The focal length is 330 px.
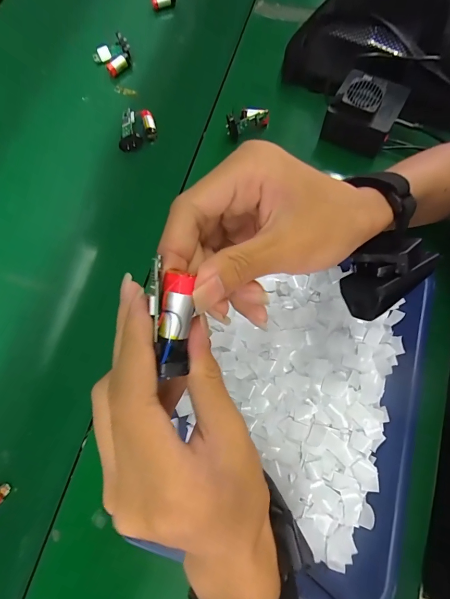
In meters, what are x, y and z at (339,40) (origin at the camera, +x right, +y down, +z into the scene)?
(0.145, -0.328, 0.411)

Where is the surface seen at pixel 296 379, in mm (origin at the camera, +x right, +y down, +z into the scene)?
(73, 82, 331)

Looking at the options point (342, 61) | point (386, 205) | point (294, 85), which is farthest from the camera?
point (294, 85)

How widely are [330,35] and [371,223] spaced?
379mm

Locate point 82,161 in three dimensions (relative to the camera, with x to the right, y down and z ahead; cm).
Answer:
(-22.5, -21.8, 51.5)

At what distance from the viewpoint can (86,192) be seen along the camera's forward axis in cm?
53.6

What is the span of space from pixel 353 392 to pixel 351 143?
308 millimetres

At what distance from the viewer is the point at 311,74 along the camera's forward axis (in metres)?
0.433

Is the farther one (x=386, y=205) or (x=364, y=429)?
(x=364, y=429)

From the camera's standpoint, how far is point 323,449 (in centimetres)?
31.1

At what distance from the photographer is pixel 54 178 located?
53.1 centimetres

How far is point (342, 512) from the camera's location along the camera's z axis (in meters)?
0.297

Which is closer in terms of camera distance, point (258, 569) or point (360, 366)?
point (258, 569)

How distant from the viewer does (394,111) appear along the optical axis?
1.265 feet

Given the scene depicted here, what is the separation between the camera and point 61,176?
20.81 inches

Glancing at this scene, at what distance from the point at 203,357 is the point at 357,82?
1.295 ft

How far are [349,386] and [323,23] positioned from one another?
17.28 inches

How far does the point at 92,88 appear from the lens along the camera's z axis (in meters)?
0.468

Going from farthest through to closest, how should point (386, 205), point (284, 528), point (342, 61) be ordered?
point (342, 61)
point (284, 528)
point (386, 205)

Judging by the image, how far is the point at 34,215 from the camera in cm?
54.8

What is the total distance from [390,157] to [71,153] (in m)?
0.466

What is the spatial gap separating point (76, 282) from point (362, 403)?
1.636 ft
